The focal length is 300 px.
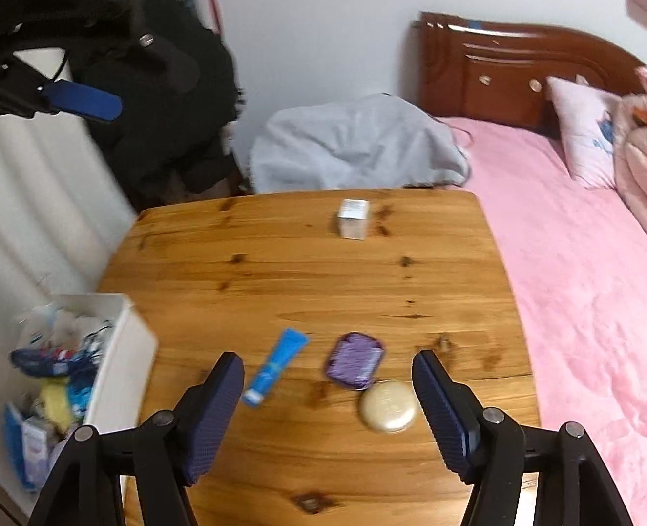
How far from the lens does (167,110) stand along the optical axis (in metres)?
0.472

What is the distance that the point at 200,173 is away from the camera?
655 millimetres

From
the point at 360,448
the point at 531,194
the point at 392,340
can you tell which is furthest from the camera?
the point at 531,194

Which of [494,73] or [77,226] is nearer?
[77,226]

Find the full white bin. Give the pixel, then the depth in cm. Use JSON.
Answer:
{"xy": [122, 356], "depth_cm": 26.5}

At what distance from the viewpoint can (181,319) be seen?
1.145 feet

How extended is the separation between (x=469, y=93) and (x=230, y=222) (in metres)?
0.812

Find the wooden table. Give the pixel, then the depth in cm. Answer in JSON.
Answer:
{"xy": [315, 269], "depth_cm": 37.2}

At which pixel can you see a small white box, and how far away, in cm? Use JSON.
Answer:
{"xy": [354, 219], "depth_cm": 37.1}

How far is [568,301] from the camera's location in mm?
388

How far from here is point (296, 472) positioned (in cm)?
22.3

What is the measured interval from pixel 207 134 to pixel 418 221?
1.539ft

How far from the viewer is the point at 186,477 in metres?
0.056

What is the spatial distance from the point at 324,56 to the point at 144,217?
72.9 centimetres

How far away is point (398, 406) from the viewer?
0.772 feet

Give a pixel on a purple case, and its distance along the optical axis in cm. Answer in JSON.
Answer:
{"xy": [354, 360], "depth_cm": 27.1}

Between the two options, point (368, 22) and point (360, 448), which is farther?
point (368, 22)

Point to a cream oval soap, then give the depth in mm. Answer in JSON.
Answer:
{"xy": [388, 406], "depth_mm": 237}

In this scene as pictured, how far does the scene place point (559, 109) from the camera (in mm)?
579

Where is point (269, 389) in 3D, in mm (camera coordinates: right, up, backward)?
(-55, -128, -280)

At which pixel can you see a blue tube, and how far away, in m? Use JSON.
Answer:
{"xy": [275, 366], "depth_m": 0.285}

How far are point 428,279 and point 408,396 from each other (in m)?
0.148

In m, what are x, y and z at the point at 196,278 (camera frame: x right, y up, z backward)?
(-0.178, -0.021, -0.391)
